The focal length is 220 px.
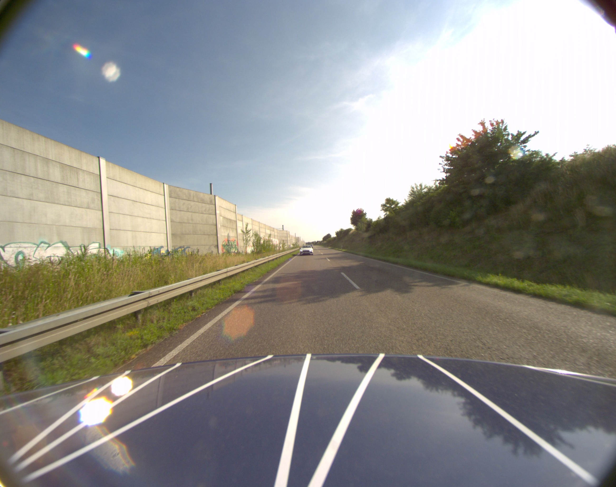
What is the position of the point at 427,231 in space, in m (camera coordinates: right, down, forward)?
(12.05, -1.53, 22.11)

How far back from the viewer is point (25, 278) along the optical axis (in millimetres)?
5200

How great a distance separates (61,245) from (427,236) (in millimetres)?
25538

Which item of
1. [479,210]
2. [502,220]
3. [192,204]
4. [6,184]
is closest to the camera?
[6,184]

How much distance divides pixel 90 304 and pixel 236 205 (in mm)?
22633

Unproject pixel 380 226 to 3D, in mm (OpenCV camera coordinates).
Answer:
(12683, -3388, 38735)

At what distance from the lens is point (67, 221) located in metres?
10.4

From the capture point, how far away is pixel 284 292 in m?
7.73

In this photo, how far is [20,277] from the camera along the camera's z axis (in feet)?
18.8

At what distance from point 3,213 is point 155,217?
7.77m

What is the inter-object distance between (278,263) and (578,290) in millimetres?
16102

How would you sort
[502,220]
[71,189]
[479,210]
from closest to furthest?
[71,189]
[502,220]
[479,210]

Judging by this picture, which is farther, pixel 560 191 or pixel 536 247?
pixel 560 191

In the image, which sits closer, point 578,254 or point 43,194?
point 578,254

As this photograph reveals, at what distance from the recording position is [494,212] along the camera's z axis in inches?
598

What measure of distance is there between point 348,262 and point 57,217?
17187 millimetres

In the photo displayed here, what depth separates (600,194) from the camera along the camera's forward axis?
363 inches

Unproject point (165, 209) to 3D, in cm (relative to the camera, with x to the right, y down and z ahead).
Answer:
(-1140, -289, 1717)

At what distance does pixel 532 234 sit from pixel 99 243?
73.8 feet

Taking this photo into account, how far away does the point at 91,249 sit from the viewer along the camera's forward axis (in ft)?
37.6

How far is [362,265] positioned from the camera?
15.8 metres

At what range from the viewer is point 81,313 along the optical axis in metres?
5.28

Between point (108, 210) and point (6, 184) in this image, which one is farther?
point (108, 210)
